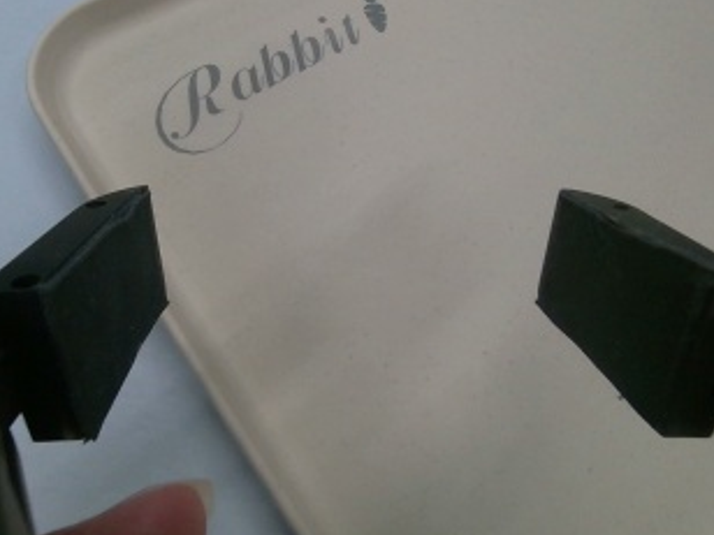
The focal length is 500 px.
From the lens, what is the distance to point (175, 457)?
0.138 meters

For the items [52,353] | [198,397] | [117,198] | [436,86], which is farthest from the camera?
[436,86]

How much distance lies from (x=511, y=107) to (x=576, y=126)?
25 millimetres

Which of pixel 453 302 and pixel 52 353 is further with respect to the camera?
pixel 453 302

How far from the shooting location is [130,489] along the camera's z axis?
13.3cm

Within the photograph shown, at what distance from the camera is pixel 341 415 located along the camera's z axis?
147mm

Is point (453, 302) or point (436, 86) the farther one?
point (436, 86)

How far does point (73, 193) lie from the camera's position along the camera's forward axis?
0.158 m

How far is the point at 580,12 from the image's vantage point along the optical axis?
21.3 centimetres

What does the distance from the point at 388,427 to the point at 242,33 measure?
15.0 cm

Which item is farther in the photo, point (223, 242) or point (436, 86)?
point (436, 86)

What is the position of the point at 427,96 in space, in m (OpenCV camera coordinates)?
(0.026, -0.064, 0.189)

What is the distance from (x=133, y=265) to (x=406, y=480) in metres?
0.098

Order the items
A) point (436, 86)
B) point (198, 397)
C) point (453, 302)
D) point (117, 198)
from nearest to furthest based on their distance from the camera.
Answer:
1. point (117, 198)
2. point (198, 397)
3. point (453, 302)
4. point (436, 86)

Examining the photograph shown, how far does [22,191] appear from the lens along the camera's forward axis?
0.156 meters

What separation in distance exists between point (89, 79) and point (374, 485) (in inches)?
6.45

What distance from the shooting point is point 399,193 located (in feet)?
0.571

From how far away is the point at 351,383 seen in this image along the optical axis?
15.1 centimetres

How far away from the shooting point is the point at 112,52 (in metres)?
0.175

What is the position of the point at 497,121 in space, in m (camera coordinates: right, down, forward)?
(0.052, -0.054, 0.190)

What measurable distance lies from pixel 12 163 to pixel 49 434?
0.407 ft

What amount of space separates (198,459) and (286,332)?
44mm

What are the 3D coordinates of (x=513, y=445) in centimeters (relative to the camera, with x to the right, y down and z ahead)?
(4.6, 5.3, 15.2)
